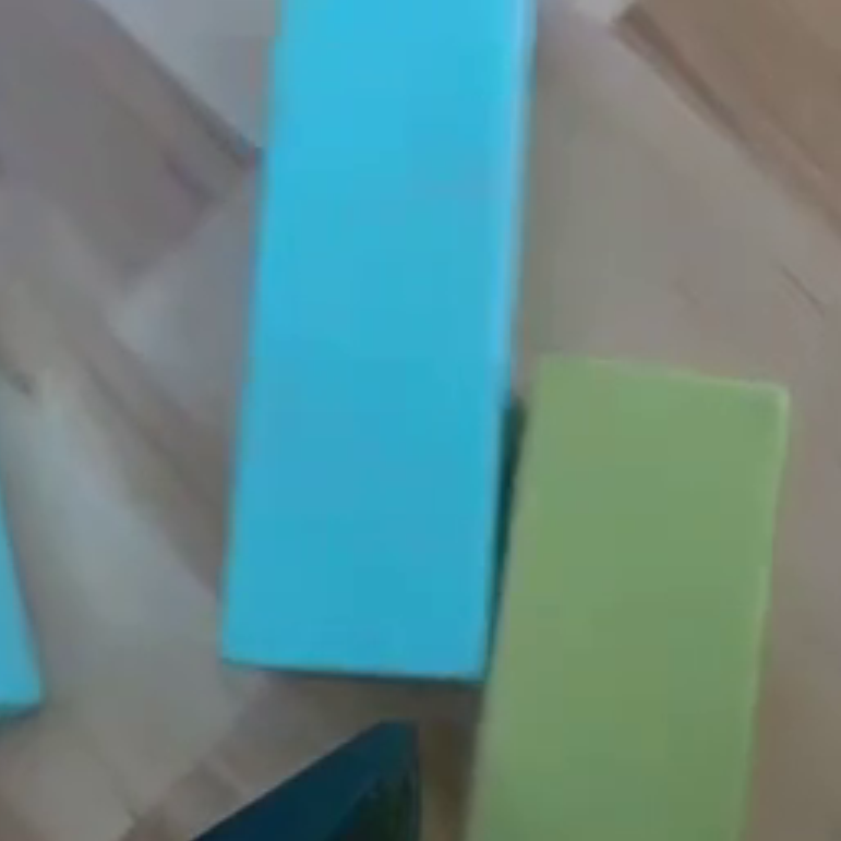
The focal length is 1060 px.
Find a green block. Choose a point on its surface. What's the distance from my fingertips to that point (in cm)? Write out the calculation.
Where the fingertips would meet: pixel (685, 762), depth ≈ 10.9 cm
Green block: pixel (639, 567), depth ≈ 12.0 cm
Forward = object depth − fingertip depth = 12.0 − 10.9 = 1.1 cm
Right of the fingertips ≈ -0.4 cm
Down from the fingertips ≈ -2.0 cm
Total distance = √(forward² + right² + down²) = √(1.1² + (-0.4)² + (-2.0)²) = 2.3 cm
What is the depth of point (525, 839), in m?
0.117
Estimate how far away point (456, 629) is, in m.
0.117
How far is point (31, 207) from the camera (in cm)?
13.9
